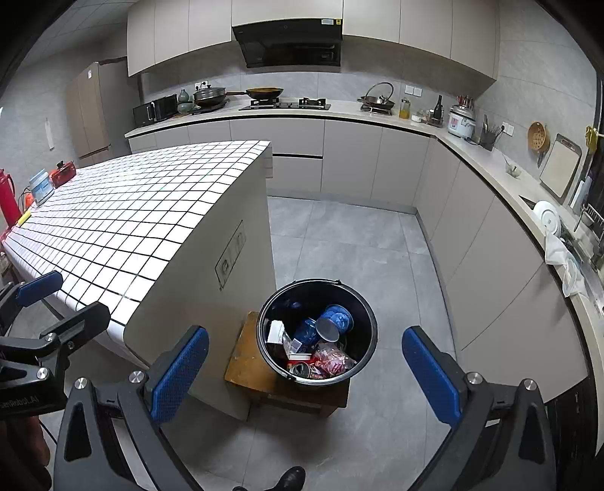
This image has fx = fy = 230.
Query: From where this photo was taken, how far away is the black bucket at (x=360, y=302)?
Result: approximately 48 cm
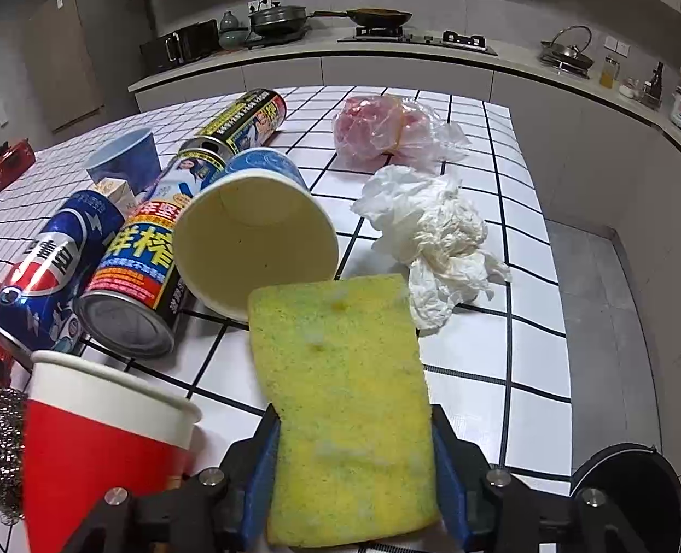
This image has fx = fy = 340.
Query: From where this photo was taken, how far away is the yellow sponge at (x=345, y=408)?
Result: approximately 10 cm
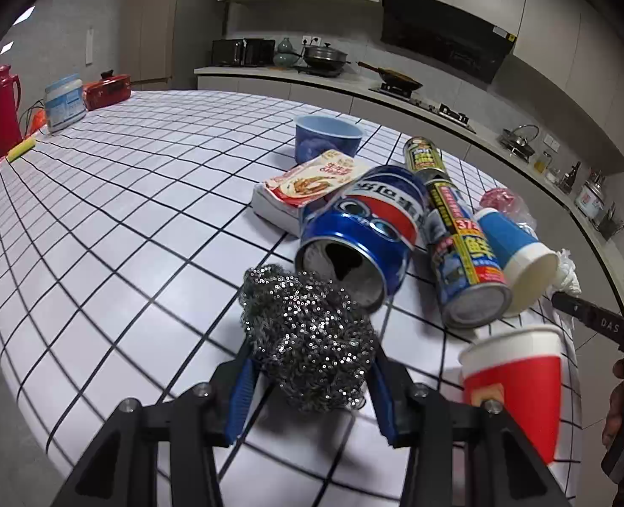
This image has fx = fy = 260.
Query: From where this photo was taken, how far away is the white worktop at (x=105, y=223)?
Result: approximately 18 cm
